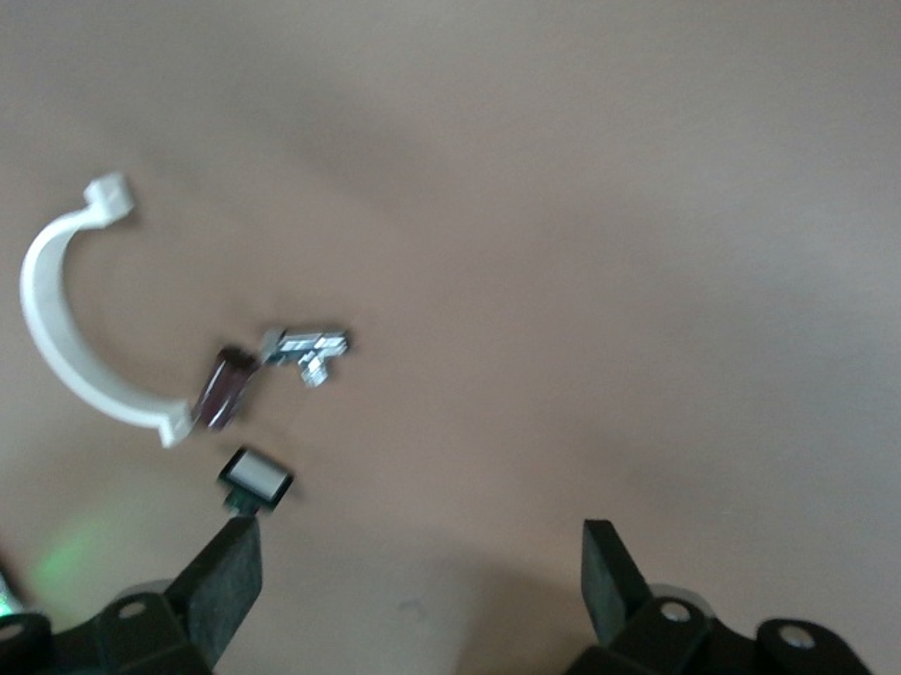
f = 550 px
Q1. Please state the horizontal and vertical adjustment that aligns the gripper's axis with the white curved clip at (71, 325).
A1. Move 28.8 cm left and 5.4 cm up.

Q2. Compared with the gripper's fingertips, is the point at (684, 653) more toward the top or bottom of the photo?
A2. The point at (684, 653) is nearer the bottom of the photo than the gripper's fingertips.

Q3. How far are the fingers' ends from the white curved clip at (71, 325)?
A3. Around 39.2 cm, I'd say.

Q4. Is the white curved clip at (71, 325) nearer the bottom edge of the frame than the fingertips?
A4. No.

